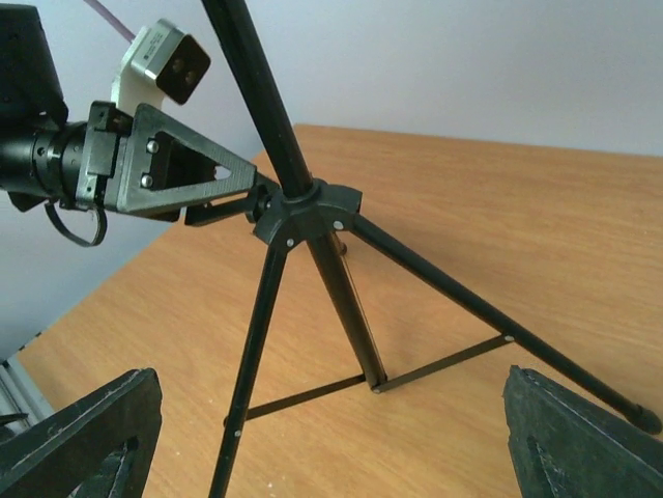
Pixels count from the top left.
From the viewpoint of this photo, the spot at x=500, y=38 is 55.6 centimeters away.
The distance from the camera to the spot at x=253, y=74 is 19.8 centimeters.
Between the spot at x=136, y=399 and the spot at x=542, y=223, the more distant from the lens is the spot at x=542, y=223.
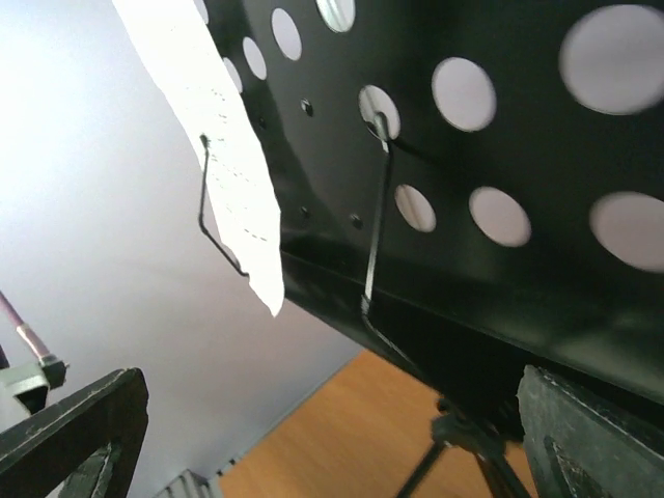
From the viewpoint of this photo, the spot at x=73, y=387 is 65.4 centimeters away.
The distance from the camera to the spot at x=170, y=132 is 66.8 centimeters.
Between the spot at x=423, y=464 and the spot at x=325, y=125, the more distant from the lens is the spot at x=423, y=464.
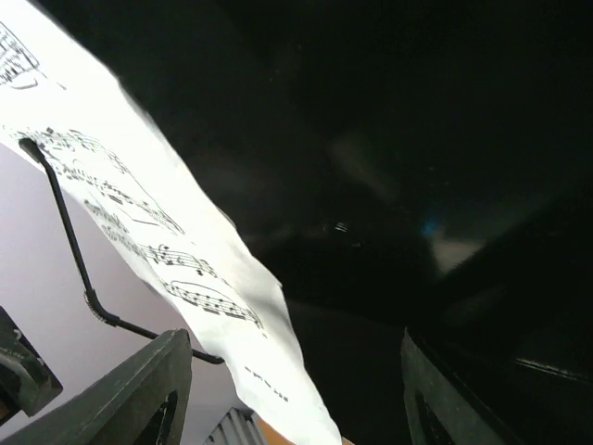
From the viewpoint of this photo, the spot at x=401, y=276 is 9.1 centimeters away.
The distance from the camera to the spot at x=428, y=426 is 8.0 centimeters.
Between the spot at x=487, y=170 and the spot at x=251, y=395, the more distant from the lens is the spot at x=251, y=395.
